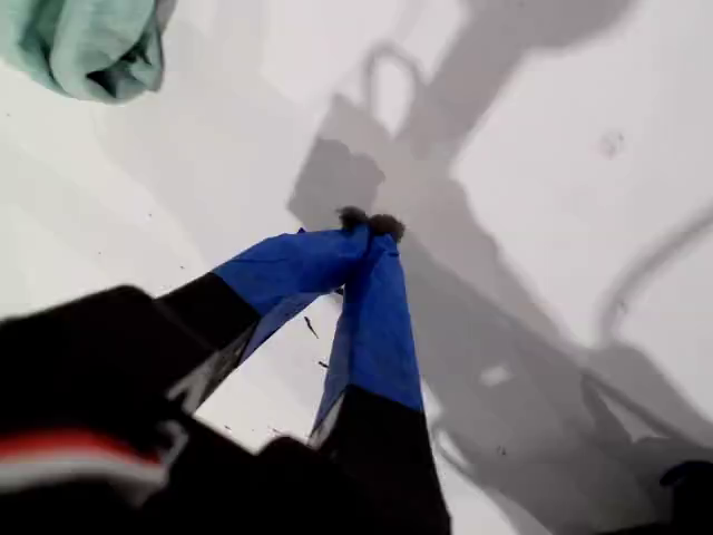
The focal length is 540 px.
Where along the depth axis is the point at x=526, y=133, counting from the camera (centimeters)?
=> It's about 16.0 centimeters away.
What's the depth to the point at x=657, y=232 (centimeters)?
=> Close to 15.1 centimeters.
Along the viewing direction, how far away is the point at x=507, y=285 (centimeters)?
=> Depth: 18.0 centimeters.
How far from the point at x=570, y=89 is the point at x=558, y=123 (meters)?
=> 0.009 meters
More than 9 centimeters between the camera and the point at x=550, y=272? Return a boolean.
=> True
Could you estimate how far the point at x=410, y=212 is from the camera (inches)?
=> 7.5 inches, roughly.
